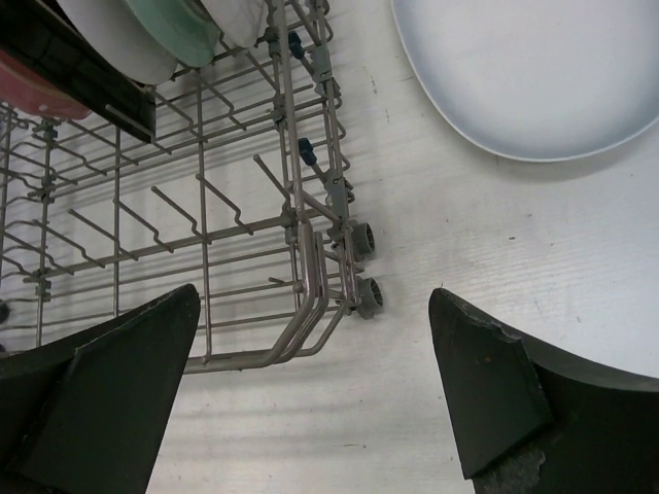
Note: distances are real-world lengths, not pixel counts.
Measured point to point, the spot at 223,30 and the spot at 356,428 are 333 millimetres apart.
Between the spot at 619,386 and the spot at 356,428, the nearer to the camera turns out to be the spot at 619,386.
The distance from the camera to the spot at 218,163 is 421 millimetres.
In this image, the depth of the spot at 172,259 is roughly 419 millimetres.
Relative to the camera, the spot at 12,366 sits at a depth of 75 millimetres.
